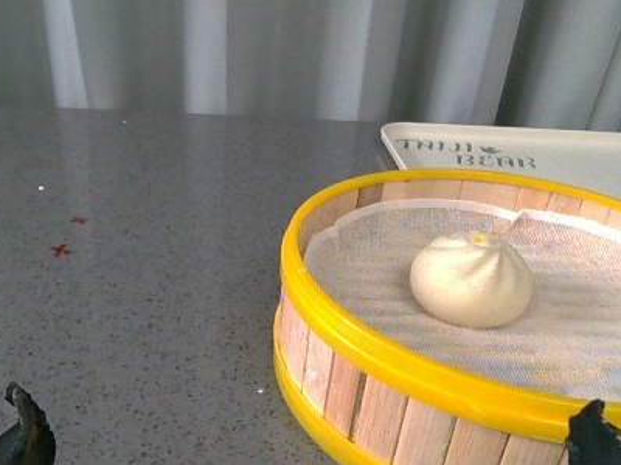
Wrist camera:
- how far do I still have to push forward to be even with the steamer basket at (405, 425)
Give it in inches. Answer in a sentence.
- Along the gripper's pointing direction, the steamer basket at (405, 425) lies ahead of the fingertips by 3.7 inches.
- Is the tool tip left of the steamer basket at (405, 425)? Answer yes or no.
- Yes
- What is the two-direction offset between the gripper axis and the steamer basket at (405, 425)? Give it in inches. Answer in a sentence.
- The gripper should go 1.9 inches to the right and 3.2 inches down.
